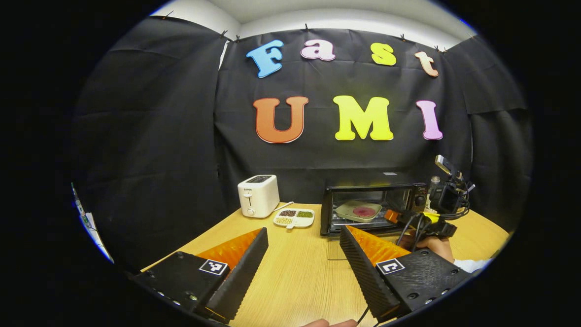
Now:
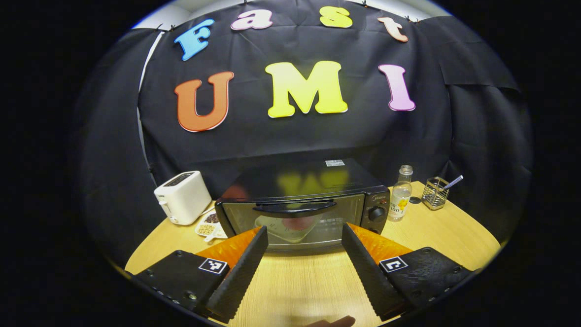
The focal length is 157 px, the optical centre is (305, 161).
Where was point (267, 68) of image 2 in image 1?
[334, 99]
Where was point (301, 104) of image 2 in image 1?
[360, 131]
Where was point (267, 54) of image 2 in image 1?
[334, 86]
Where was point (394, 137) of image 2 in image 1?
[425, 160]
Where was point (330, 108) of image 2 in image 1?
[381, 136]
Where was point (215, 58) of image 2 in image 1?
[290, 82]
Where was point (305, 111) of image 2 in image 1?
[363, 137]
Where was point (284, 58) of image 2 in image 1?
[347, 91]
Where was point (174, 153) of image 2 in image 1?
[247, 158]
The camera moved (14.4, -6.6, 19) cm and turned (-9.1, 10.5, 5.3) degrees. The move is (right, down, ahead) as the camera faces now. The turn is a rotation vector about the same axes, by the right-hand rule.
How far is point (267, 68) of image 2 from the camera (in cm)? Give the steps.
In image 1: (334, 99)
Lens distortion: too large to triangulate
Estimated depth ≈ 55.1 cm
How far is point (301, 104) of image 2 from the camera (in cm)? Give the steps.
In image 1: (360, 131)
Lens distortion: too large to triangulate
Estimated depth ≈ 60.8 cm
